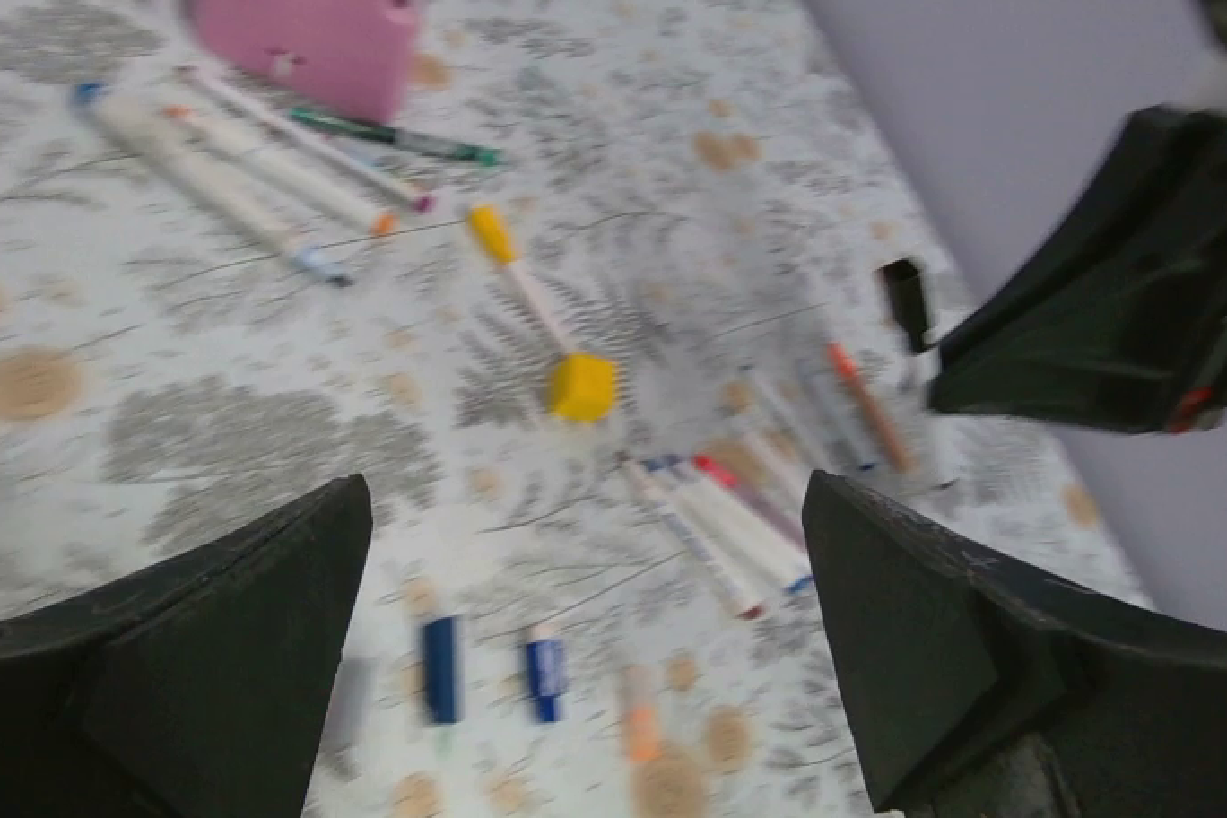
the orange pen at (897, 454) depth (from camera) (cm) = 53.0
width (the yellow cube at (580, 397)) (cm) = 3.2
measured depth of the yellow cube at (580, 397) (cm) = 38.5
